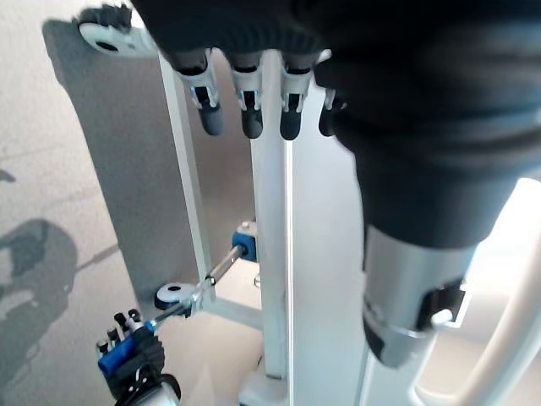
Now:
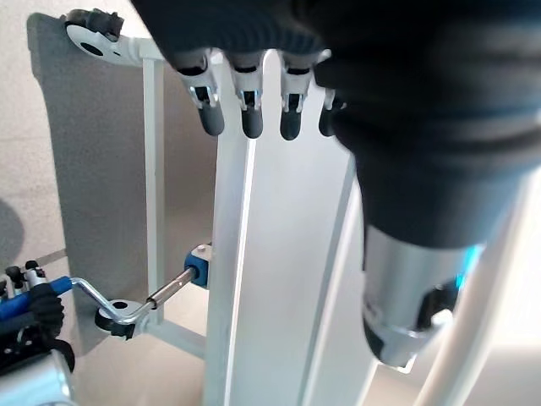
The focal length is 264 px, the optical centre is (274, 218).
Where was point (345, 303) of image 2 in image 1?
hidden
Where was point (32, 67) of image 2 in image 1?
[55, 74]
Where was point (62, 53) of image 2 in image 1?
[80, 55]
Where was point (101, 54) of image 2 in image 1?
[117, 50]
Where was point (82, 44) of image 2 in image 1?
[97, 43]
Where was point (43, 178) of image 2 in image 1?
[86, 180]
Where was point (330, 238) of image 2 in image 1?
hidden
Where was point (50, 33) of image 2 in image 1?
[65, 37]
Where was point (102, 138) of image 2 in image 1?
[131, 134]
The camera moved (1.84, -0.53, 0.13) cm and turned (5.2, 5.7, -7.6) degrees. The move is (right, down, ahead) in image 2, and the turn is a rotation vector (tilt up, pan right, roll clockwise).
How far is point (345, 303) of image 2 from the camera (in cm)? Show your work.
In image 1: hidden, so can't triangulate
Depth by eye ≈ 29.5 cm
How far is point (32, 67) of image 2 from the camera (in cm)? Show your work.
In image 1: (55, 74)
Lens distortion: small
Without the rotation = (55, 74) rotated by (-5.2, -5.7, 7.6) degrees = (41, 63)
Disparity in x = 41 - 32 = 9 px, too small to triangulate
Depth by eye ≈ 44.7 cm
